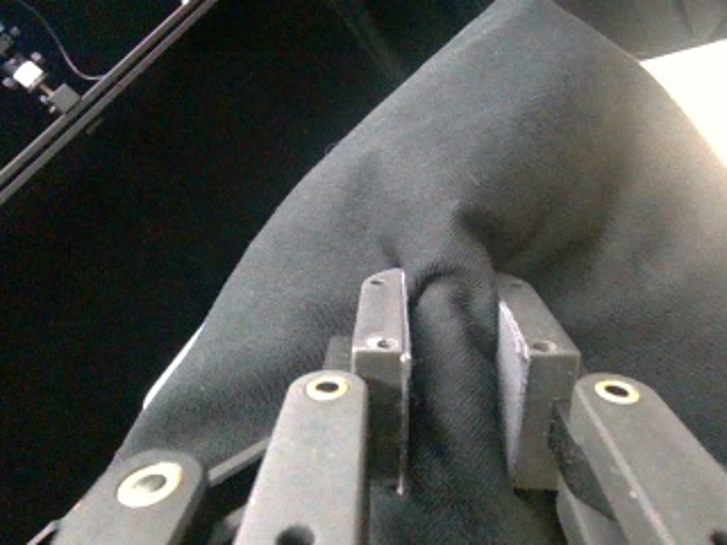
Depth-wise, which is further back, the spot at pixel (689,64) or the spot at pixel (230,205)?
spot at pixel (230,205)

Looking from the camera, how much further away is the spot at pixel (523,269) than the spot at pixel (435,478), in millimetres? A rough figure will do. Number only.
37

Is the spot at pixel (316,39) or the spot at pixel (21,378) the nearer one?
spot at pixel (21,378)

